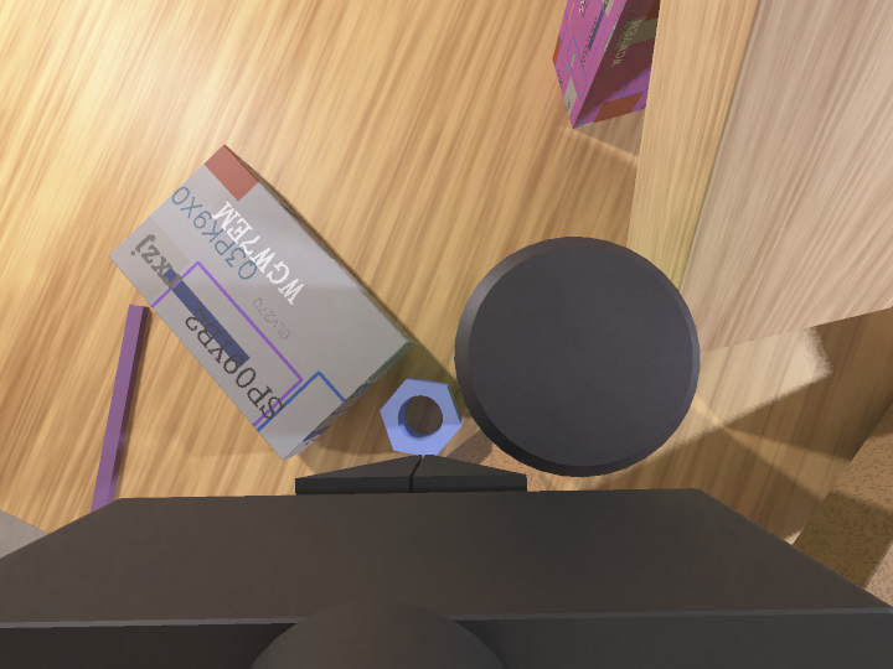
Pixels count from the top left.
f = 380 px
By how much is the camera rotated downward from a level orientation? 84 degrees
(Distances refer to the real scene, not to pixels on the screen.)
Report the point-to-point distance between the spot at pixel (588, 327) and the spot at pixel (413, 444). 5.1 inches
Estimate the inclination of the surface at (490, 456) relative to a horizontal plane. 33 degrees
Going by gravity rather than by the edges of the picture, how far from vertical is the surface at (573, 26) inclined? 0 degrees
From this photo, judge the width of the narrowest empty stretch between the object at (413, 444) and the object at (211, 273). 0.5 inches
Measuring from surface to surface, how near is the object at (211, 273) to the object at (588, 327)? 1.1 inches
